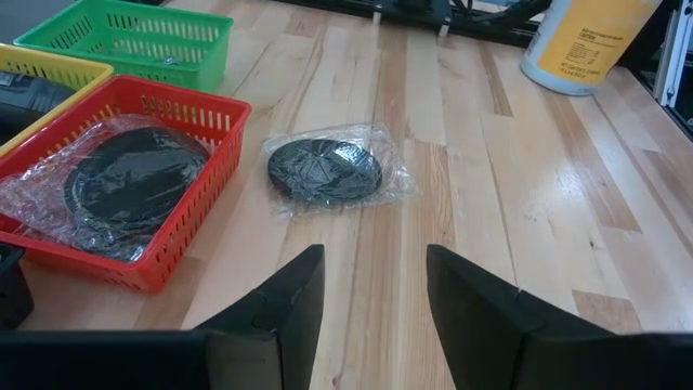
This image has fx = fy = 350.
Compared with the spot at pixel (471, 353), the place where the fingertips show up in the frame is higher.
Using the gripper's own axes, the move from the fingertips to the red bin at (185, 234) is 4.5 inches left, 1.7 inches down and 4.2 inches forward.
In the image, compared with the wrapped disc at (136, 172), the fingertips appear lower.
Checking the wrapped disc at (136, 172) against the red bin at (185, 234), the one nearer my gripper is the red bin.
